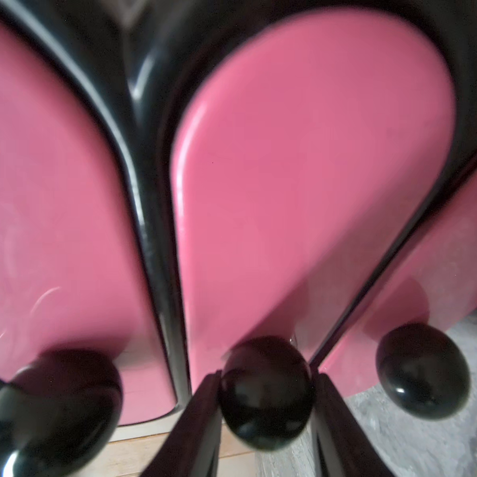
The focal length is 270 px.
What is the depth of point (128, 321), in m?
0.07
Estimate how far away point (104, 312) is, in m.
0.07
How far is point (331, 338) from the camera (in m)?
0.10
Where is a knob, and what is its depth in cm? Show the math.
Position in the image: (423, 370)
Edge pixels: (386, 393), (460, 350)
Size in the image = √((460 − 386)² + (393 − 350)²) = 86 px
True size ≈ 3.0 cm
Depth = focal length × true size ÷ size in the image = 270 × 3.0 ÷ 86 = 9.4 cm
